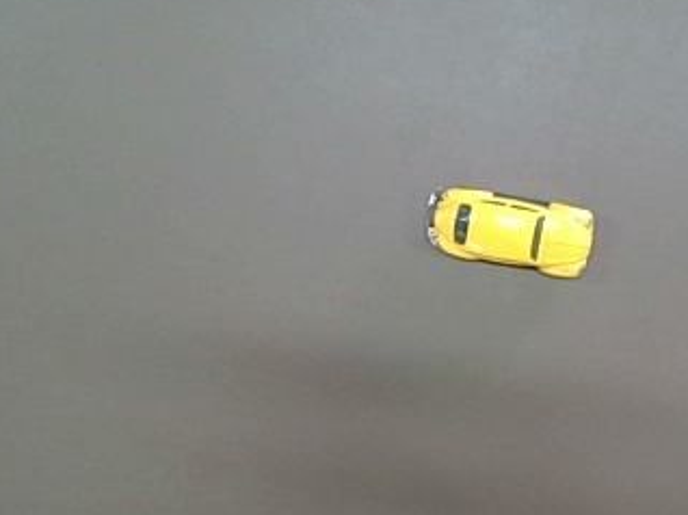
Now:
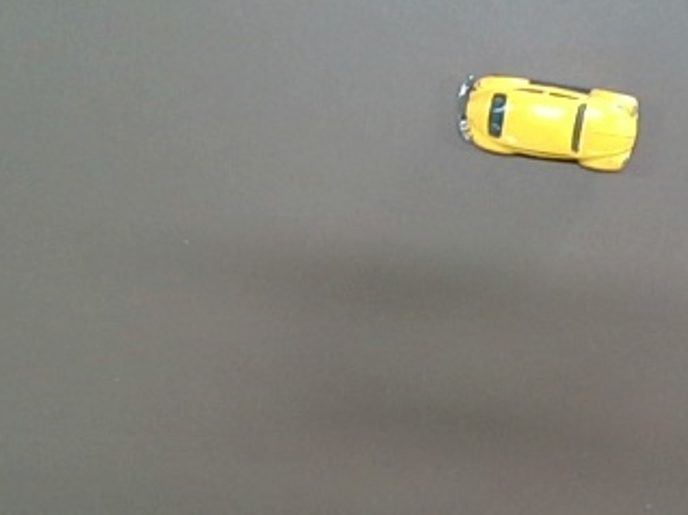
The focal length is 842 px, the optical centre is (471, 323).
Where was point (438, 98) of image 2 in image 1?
[408, 207]
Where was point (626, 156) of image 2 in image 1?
[582, 265]
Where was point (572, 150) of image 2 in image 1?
[531, 258]
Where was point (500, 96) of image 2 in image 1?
[466, 206]
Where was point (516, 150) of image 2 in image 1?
[479, 256]
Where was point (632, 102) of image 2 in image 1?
[588, 216]
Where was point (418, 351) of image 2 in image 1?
[383, 445]
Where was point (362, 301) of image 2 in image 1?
[330, 396]
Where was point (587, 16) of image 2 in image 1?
[547, 136]
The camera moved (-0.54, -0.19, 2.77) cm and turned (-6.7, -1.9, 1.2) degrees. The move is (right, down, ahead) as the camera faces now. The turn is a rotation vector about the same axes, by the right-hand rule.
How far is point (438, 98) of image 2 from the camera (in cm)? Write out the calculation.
In image 1: (408, 207)
Lens distortion: small
With the camera's turn undone = (408, 207) rotated by (6.7, 1.9, -1.2) degrees = (431, 106)
Shift in y = 106 - 98 = 8 px, too small to triangulate
Depth by eye ≈ 53.7 cm
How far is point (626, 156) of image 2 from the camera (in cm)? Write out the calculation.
In image 1: (582, 265)
Lens distortion: small
With the camera's turn undone = (582, 265) rotated by (6.7, 1.9, -1.2) degrees = (610, 162)
Shift in x = 610 - 626 = -16 px
Pixels from centre = 610 - 471 = 139 px
Depth = (focal length × move right - pixels from centre × move ahead) / shift = (842 × (-0.54) - 139 × 2.77) / (-16) = (-454.68 - 385.03) / (-16) = -839.71 / (-16) = 52.5 cm
